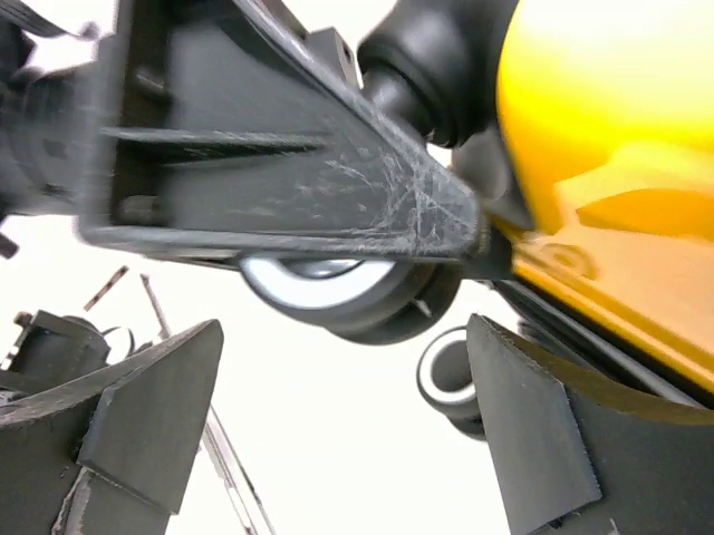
The actual distance between the spot at 32,348 and the spot at 674,416 is close to 16.5 inches.
The actual distance between the spot at 482,476 and the spot at 158,353 is close to 8.2 inches.
The actual distance between the spot at 180,476 and the spot at 316,239 is close to 2.9 inches.
The distance between the lens and the spot at 316,239 is 3.9 inches.
Seen from the camera, the spot at 160,19 lies at a depth of 4.3 inches.
In this photo, of the spot at 158,353 and the spot at 482,476, the one closer to the camera is the spot at 158,353.
